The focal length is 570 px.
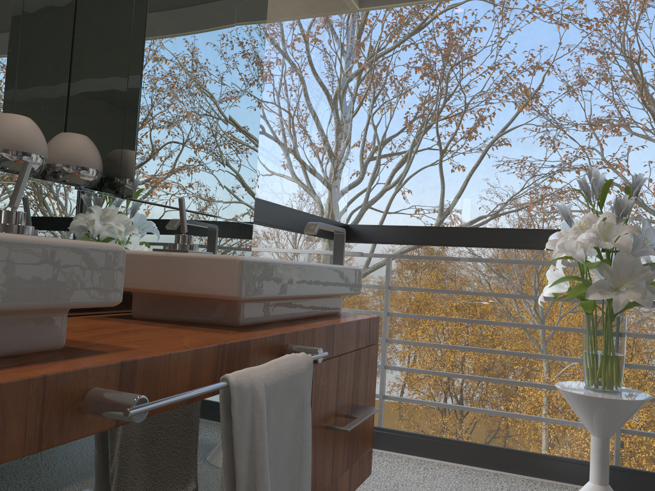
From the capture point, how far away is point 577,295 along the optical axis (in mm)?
1858

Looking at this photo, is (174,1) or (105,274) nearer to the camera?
(105,274)

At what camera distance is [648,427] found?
1256 inches

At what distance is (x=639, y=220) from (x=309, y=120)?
1207 cm

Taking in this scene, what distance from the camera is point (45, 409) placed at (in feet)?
2.00

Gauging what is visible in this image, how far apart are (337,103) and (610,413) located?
485 inches

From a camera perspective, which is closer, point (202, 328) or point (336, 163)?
point (202, 328)

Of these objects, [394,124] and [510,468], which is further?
[394,124]

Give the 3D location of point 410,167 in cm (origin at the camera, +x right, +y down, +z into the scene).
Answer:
(75, -65, 511)

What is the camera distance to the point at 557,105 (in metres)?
4.55

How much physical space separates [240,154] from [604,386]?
1455mm

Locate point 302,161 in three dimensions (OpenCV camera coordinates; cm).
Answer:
(-57, -177, 1276)

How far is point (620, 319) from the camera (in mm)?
1934

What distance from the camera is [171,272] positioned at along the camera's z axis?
1154 millimetres

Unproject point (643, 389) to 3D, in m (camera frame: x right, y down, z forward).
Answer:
(16.61, 7.84, 29.79)

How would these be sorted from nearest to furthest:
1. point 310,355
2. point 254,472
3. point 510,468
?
point 254,472
point 310,355
point 510,468

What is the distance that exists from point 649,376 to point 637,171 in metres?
30.8

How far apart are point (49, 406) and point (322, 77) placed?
4.44m

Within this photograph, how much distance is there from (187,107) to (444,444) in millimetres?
1914

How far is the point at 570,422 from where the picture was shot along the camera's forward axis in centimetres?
557

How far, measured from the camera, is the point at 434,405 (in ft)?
21.4

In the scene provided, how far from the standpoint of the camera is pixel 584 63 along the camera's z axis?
446 cm

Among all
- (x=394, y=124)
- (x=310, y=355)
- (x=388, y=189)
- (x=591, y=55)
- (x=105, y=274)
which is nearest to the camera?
(x=105, y=274)
